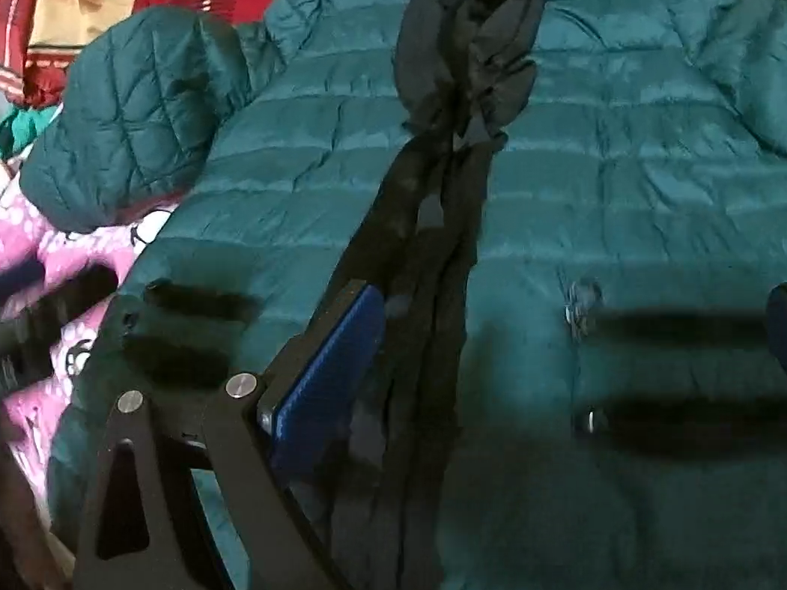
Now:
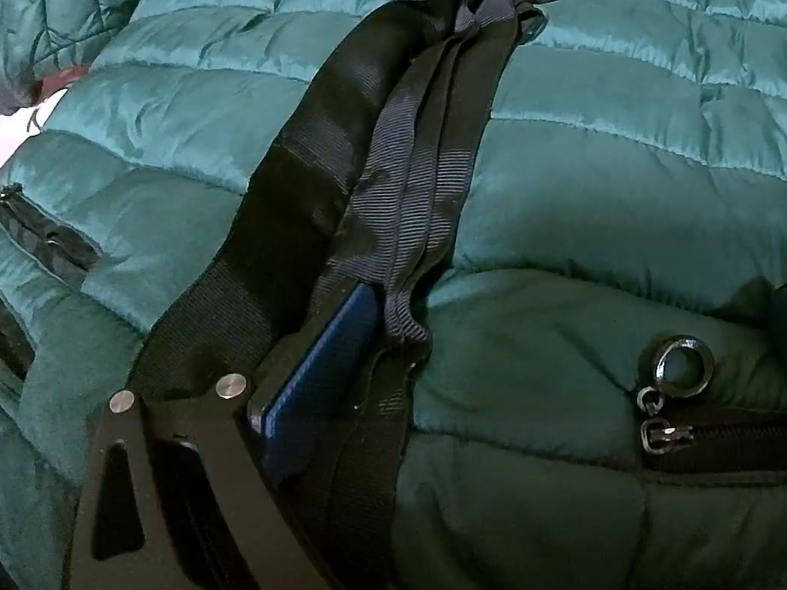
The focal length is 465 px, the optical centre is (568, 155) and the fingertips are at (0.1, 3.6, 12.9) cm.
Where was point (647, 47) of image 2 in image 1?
[570, 142]
